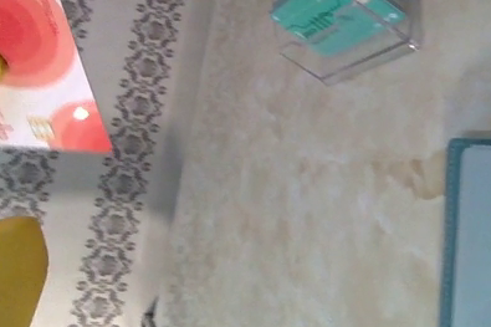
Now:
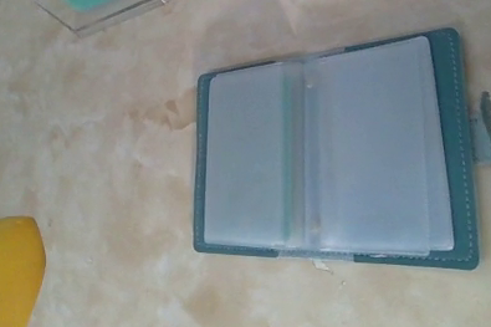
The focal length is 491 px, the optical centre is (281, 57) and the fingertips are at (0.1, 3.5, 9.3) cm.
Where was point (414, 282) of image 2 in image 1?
out of view
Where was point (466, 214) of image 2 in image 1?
out of view
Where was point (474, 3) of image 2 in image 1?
out of view
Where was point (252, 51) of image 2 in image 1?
out of view
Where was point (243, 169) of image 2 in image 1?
out of view
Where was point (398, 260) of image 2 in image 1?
out of view
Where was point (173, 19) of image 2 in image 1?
[420, 57]
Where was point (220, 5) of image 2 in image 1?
[480, 44]
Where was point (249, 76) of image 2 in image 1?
out of view
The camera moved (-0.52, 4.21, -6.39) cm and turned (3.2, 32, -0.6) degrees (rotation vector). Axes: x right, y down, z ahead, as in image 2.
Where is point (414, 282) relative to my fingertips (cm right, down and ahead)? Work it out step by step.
In image 1: out of view, so can't triangulate
Depth by eye ≈ 21.1 cm
Right of the camera ≈ 5.8 cm
Down from the camera ≈ 9.8 cm
Offset = (right, down, depth) − fingertips = (5.8, 9.8, 21.1) − (0.1, 3.5, 9.3) = (5.7, 6.3, 11.8) cm
Between the fingers? no
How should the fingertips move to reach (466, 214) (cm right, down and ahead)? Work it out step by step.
In image 1: out of view, so can't triangulate
Depth by eye ≈ 20.0 cm
Right of the camera = (x − centre x) × depth / focal length = (466 − 281) × 20.0 / 491 = 7.5 cm
Down from the camera = (y − centre y) × depth / focal length = (214 − 57) × 20.0 / 491 = 6.4 cm
Offset = (right, down, depth) − fingertips = (7.5, 6.4, 20.0) − (0.1, 3.5, 9.3) = (7.4, 2.9, 10.7) cm
Between the fingers? no
